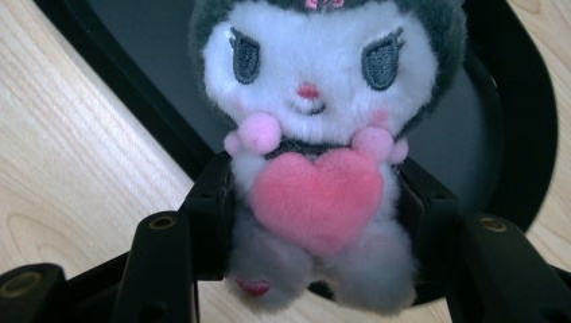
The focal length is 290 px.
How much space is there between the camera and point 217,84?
0.075 meters

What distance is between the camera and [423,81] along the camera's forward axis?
69 mm

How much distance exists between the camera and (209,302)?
163 mm

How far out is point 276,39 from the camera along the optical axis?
68 mm

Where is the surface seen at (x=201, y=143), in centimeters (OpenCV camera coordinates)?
(-4.5, -1.0, 15.6)

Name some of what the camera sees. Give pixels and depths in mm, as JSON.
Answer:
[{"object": "small plush toy", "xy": [317, 155], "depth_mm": 75}, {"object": "pink heart", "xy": [317, 198], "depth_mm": 68}]

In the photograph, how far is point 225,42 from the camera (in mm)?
71

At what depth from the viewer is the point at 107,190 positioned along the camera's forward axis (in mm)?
156

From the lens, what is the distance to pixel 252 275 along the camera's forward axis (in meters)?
0.070

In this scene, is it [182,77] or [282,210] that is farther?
[182,77]

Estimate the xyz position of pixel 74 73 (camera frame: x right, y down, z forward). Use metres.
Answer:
(-0.110, -0.046, 0.151)

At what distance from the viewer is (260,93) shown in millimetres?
73

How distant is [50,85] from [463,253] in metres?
0.193

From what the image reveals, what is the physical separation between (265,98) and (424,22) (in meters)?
0.040

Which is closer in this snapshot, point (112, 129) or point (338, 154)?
point (338, 154)

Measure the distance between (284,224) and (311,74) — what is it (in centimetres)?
3.6

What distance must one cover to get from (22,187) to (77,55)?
0.075m
